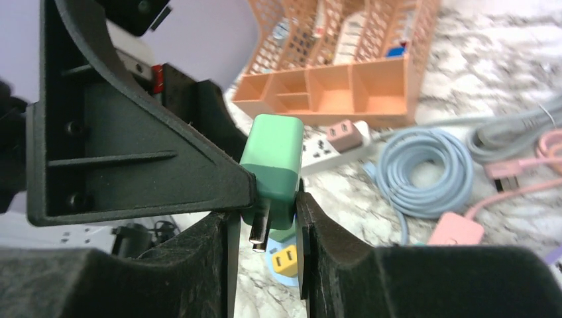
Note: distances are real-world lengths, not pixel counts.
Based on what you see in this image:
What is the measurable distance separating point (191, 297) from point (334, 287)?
34 mm

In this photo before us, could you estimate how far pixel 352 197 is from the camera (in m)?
0.441

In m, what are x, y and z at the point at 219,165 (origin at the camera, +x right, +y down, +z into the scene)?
(-0.025, 0.002, 0.113)

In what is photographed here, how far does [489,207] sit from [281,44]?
473mm

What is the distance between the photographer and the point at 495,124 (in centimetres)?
33.4

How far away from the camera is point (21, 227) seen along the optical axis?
397 mm

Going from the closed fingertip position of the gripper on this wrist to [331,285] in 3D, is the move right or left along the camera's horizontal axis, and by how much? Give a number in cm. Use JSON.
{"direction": "right", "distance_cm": 1.8}

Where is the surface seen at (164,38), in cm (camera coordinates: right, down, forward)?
(-27.6, -28.5, 66.2)

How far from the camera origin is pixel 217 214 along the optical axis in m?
0.109

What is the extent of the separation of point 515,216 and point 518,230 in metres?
0.017

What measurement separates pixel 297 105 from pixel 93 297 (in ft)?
1.745

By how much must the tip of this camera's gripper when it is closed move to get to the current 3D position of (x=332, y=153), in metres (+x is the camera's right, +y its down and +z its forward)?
(0.085, -0.030, 0.309)

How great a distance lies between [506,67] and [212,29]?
2.031ft

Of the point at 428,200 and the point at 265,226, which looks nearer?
the point at 265,226

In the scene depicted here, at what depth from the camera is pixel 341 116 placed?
473mm

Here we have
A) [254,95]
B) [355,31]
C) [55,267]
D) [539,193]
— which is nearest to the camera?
[55,267]

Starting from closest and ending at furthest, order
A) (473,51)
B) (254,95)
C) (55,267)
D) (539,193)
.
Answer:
(55,267)
(539,193)
(473,51)
(254,95)

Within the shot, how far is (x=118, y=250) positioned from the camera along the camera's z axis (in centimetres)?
47.5

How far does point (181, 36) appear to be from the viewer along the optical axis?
0.684m

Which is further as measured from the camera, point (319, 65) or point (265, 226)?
point (319, 65)

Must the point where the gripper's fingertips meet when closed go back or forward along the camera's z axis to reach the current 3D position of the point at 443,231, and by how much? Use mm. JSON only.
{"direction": "forward", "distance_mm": 180}

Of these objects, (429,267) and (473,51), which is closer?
(429,267)

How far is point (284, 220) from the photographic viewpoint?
5.11 inches

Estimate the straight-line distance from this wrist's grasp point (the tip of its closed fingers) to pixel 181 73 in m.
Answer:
0.123

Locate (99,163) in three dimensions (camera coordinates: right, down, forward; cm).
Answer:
(-7.5, 0.1, 11.7)

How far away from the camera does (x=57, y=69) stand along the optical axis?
0.116m

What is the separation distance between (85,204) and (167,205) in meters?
0.037
